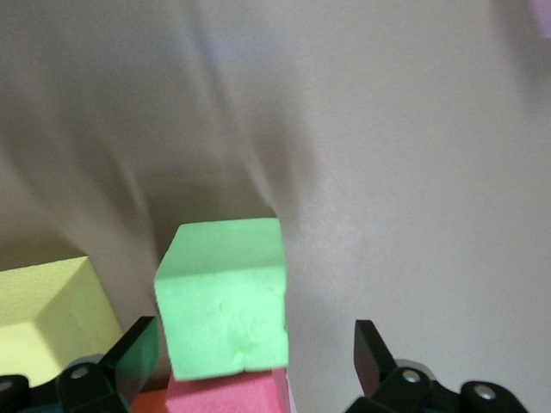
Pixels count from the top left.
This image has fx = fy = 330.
Find the depth of the yellow block at x=58, y=320. 16.4 centimetres
what's the in-plane offset to the green block at x=220, y=280 from the tool tip's line 1.4 centimetres to the left, 3.5 centimetres up
Alignment to the yellow block at x=58, y=320, two components please: lateral and vertical. 9.9 centimetres to the left, 0.8 centimetres up
Determine how far the end effector tips are from the pink block at x=261, y=391. 2.7 centimetres
